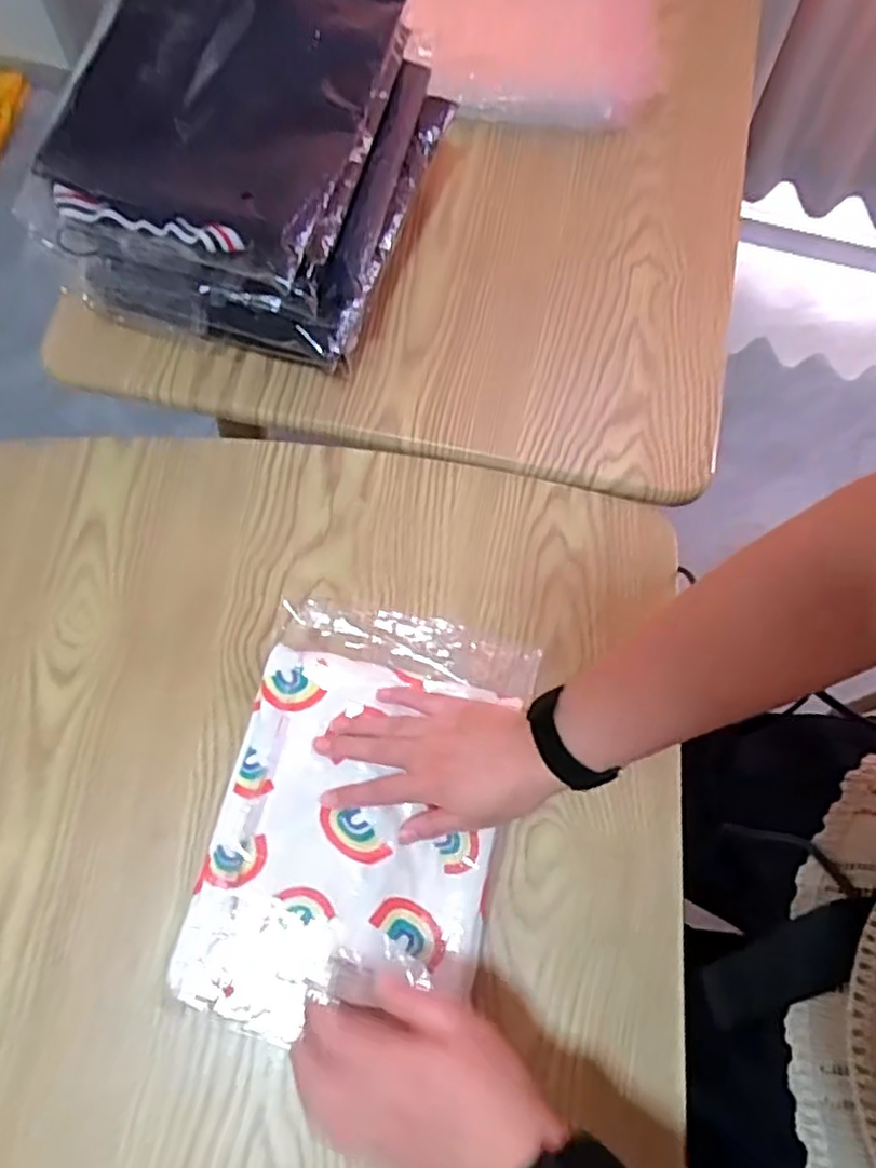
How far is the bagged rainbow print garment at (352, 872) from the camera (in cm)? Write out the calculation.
Endpoints: (421, 619), (285, 1048)
True span ≈ 31.0 cm
Span in the image = √((421 - 285)² + (1048 - 619)²) = 450 px
Focal length ≈ 710 px
Depth = focal length × true span / span in the image = 710 × 31.0 / 450 = 48.9 cm
